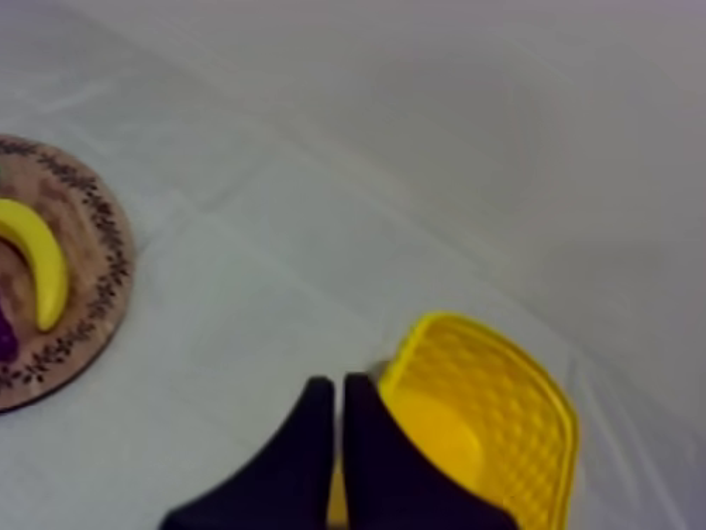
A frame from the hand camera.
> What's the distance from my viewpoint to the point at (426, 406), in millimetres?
491 millimetres, roughly.
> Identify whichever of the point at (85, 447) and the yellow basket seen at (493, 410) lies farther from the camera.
That's the yellow basket seen at (493, 410).
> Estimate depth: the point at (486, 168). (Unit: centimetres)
Depth: 60.5 centimetres.
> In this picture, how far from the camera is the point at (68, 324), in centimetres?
That's 38.4 centimetres.
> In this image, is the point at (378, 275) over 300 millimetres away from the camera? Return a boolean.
True
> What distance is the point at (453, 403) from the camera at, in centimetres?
The point at (453, 403) sits about 49.4 centimetres away.
